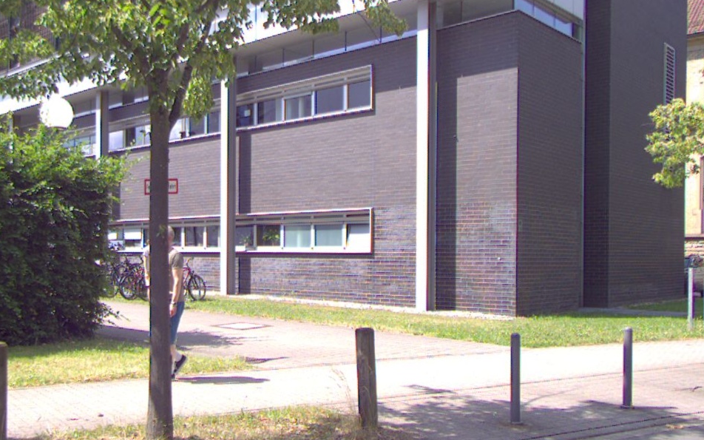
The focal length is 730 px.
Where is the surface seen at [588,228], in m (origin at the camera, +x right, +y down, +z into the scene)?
(6.88, 0.26, 23.36)

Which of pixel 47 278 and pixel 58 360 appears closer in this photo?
pixel 58 360

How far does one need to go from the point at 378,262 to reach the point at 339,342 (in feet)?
30.1

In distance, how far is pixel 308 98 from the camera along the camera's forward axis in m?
22.0

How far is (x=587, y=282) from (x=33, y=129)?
17.3 metres

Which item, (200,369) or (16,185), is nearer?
(200,369)

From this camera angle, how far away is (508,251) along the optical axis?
18.3 metres

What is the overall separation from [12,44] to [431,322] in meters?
10.8

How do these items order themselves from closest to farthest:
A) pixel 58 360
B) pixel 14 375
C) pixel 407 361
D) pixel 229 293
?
pixel 14 375
pixel 58 360
pixel 407 361
pixel 229 293

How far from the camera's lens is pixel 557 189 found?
67.2ft

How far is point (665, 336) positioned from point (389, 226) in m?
8.10

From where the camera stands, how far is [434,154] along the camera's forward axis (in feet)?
63.8

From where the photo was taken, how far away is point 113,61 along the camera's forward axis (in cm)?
580

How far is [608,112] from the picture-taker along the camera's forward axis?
77.4 feet

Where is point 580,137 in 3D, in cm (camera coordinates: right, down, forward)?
(668, -236, 2359)

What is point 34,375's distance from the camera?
7.54m

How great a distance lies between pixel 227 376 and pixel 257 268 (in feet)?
49.2

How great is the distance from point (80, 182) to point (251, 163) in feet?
39.9

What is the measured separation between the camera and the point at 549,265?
19.9 meters

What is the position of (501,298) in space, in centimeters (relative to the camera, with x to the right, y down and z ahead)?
(348, 181, 1829)

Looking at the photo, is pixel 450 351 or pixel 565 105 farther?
pixel 565 105

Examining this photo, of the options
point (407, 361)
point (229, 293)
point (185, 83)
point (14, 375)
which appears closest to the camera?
point (185, 83)

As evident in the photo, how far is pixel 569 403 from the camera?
7668 millimetres
